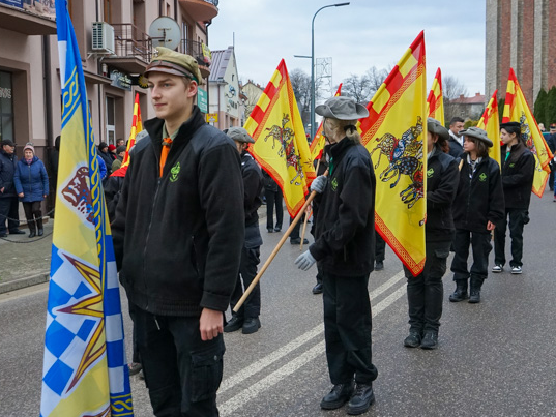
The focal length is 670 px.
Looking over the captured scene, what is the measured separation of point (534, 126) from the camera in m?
12.7

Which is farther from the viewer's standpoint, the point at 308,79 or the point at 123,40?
the point at 308,79

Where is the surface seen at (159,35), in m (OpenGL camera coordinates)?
(-3.72, 5.45, -20.79)

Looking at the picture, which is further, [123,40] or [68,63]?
[123,40]

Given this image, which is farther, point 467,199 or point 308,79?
point 308,79

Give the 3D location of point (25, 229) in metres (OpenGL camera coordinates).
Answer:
(-5.42, -0.44, -14.11)

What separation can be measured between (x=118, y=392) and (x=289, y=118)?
19.4 ft

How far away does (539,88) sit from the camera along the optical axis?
156 ft

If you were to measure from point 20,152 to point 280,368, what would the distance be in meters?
11.8

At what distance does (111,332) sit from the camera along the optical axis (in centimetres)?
293

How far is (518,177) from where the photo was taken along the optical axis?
879 centimetres

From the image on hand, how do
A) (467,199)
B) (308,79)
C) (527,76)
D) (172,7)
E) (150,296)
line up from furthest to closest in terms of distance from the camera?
(308,79), (527,76), (172,7), (467,199), (150,296)

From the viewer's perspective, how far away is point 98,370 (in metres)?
2.87

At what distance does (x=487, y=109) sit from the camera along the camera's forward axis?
32.6 feet

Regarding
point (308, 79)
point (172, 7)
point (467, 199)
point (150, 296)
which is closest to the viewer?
point (150, 296)

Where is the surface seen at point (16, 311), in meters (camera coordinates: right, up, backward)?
(-2.90, -1.15, -7.30)

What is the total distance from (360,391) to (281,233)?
949 cm

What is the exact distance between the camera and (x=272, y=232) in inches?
538

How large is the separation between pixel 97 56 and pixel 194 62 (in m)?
17.0

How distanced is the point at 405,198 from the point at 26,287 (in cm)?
576

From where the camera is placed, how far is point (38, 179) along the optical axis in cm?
1321

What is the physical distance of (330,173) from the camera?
4.41 metres

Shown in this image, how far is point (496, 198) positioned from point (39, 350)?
16.5 feet
